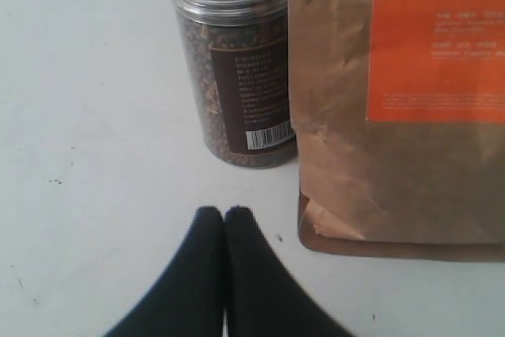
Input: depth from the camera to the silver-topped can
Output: 0.239 m
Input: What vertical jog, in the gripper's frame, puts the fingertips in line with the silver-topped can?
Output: up 0.019 m
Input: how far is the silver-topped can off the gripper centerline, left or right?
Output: right 0.007 m
